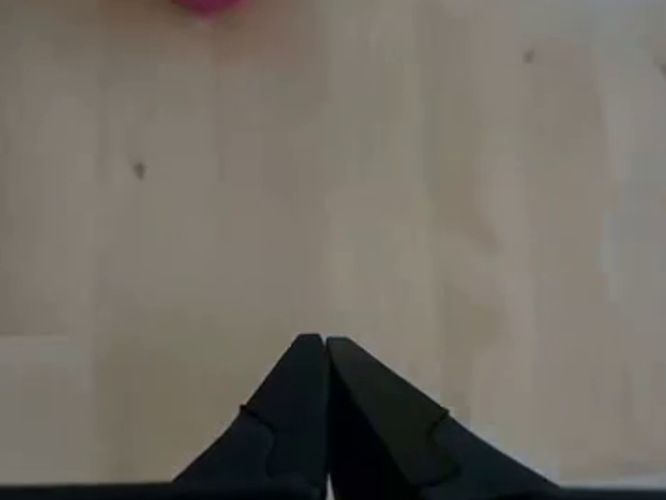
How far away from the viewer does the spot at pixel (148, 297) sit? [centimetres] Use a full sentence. The camera is separated from the spot at pixel (148, 297) by 21 centimetres.
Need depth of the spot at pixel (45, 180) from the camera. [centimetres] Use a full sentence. The z-distance from the camera to the spot at pixel (45, 180) is 20 centimetres.
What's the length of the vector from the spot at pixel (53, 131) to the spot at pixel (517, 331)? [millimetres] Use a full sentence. The distance of the spot at pixel (53, 131) from the spot at pixel (517, 331) is about 196 millimetres.
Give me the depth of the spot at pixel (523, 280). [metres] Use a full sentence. Looking through the camera, the spot at pixel (523, 280) is about 0.26 metres away.
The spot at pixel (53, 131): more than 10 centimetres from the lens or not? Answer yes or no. Yes
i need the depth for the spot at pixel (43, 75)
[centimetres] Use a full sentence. The spot at pixel (43, 75) appears at a camera distance of 21 centimetres.
